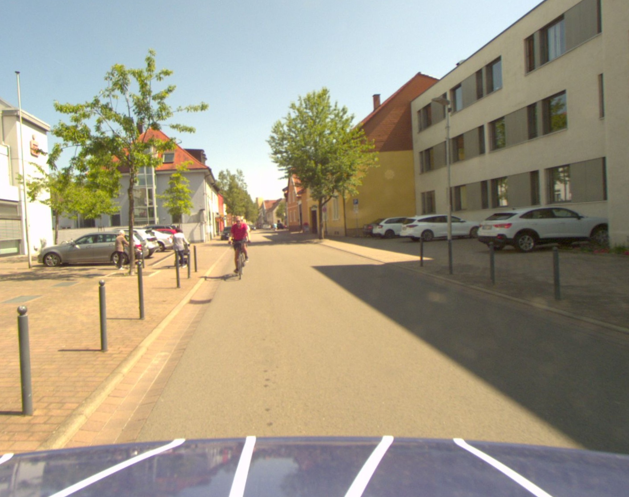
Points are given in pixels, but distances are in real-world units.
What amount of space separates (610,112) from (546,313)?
1023 centimetres

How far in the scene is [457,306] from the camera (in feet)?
26.7

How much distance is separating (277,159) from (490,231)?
2127cm

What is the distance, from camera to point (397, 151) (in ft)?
114

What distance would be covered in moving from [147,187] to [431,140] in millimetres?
25284

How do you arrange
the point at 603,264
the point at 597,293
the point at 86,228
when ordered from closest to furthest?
the point at 597,293 → the point at 603,264 → the point at 86,228

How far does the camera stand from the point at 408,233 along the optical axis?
23653mm

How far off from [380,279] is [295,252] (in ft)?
32.7

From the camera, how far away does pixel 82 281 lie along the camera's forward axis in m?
12.1

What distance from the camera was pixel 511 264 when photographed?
44.0ft

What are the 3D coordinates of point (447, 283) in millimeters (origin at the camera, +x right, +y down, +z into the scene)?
(3074, 837, 10504)

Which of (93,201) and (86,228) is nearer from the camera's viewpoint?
(93,201)

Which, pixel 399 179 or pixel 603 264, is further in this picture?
pixel 399 179

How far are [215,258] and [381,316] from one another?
14060mm

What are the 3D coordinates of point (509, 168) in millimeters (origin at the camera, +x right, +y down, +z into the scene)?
(10085, -4340, 23600)

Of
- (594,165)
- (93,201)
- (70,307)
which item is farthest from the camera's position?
(93,201)

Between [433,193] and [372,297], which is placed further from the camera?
[433,193]

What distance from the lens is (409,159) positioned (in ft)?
115

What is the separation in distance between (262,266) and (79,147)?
7564 millimetres

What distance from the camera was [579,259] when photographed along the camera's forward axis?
1350 centimetres

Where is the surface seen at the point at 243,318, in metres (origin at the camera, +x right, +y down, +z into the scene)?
(-1.36, 1.28, 7.30)

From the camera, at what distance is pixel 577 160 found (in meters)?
19.2

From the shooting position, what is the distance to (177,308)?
831 cm
